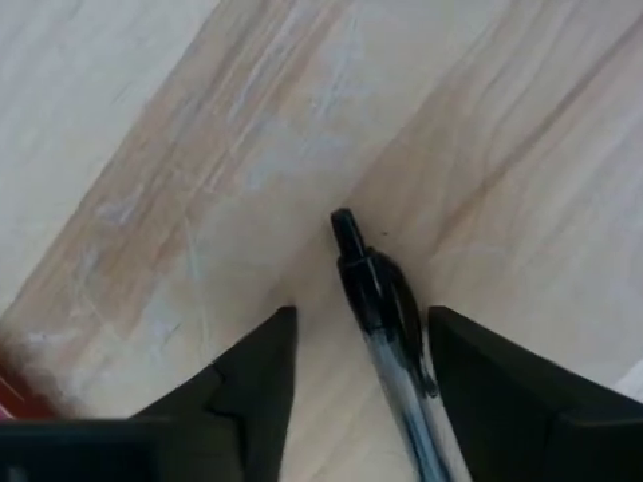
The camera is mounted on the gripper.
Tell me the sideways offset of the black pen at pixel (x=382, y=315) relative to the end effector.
Right by 0.004 metres

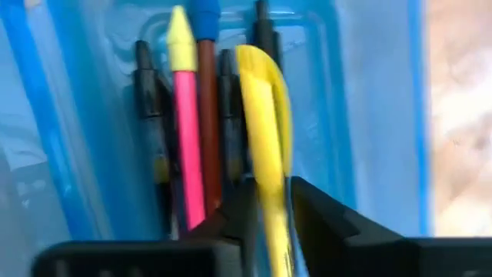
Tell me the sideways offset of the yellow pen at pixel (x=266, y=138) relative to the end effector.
Left by 0.003 metres

